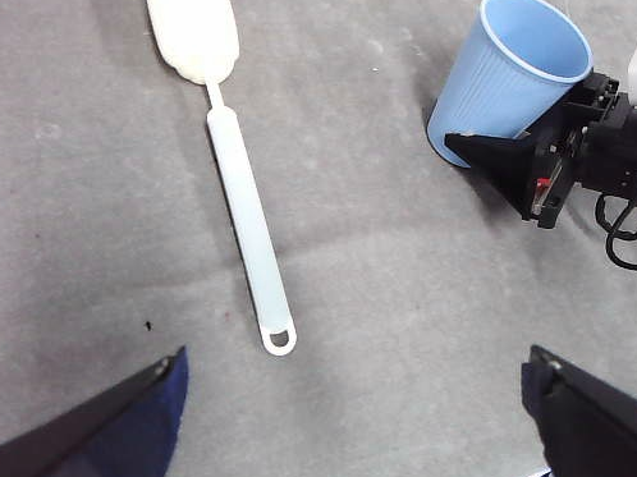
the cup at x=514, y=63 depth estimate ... 0.341 meters.
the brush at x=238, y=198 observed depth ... 0.360 meters.
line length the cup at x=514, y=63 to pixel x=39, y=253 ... 0.291 meters.
